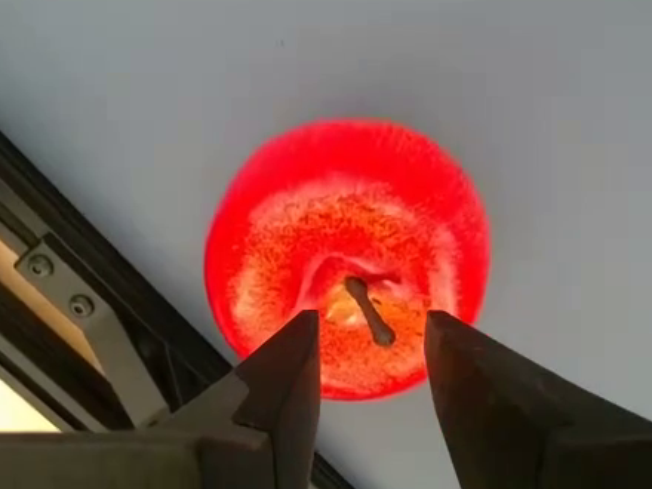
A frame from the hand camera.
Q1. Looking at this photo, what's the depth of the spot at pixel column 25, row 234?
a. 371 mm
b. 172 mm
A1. b

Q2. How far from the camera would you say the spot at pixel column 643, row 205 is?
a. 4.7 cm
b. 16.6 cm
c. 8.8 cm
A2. b

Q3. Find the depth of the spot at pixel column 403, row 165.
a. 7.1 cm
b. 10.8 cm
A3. b

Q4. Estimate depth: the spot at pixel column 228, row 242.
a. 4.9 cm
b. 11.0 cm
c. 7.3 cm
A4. b

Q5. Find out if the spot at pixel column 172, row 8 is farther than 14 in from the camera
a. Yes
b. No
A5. b

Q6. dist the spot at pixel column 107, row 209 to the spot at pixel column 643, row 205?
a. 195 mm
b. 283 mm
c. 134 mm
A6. a

